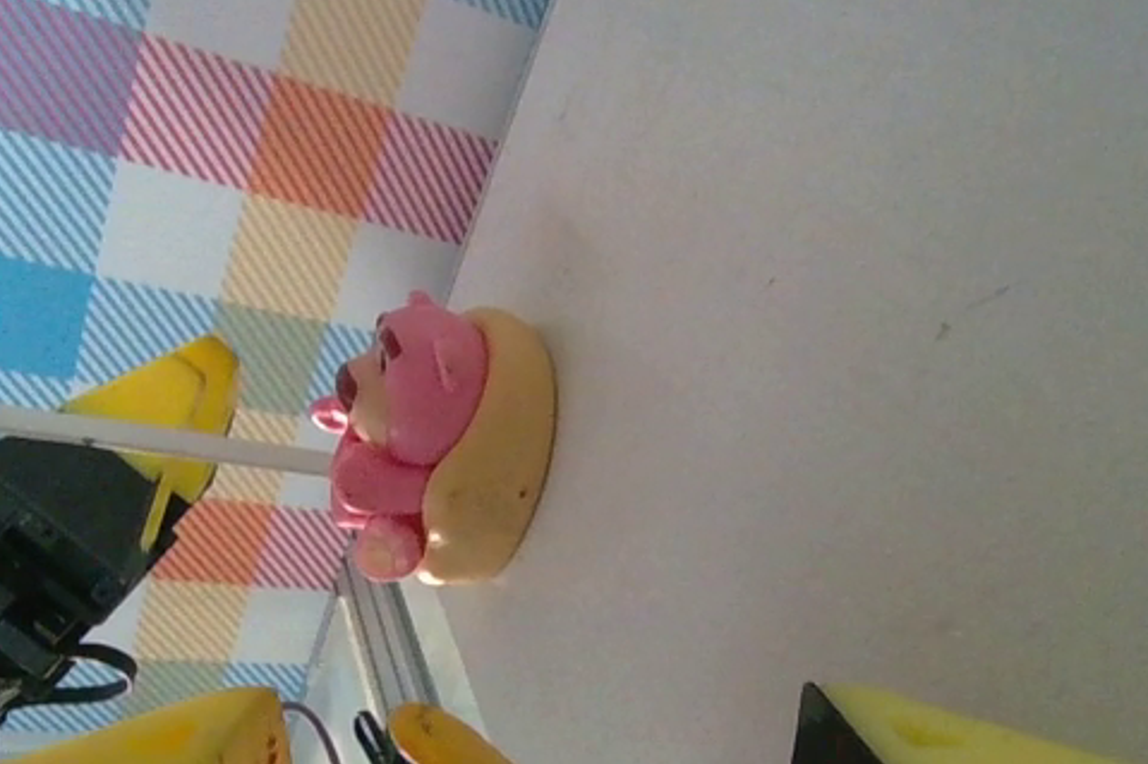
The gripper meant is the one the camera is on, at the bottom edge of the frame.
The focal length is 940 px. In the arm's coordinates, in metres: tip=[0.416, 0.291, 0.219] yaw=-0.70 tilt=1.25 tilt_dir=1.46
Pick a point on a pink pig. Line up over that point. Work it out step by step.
Pink pig: pixel (403, 405)
Spot straight below the gripper: (850, 746)
Offset right in the image: about -0.074 m
Offset up in the image: about 0.068 m
Image right, in the arm's axes = (cos(yaw), sin(yaw)) = (cos(-0.70), sin(-0.70)) = (0.765, -0.644)
Image up, in the arm's axes = (-sin(yaw), cos(yaw)) = (0.644, 0.765)
Move = offset right * image right + offset up * image up = -0.074 * (0.765, -0.644) + 0.068 * (0.644, 0.765) = (-0.013, 0.100) m
Goal = tip + move = (0.416, 0.291) + (-0.013, 0.100) = (0.403, 0.391) m
Length of the move = sqrt((-0.013)^2 + 0.100^2) = 0.101 m
Lined up before moving (within 0.02 m)? 0.101 >= 0.02, so no
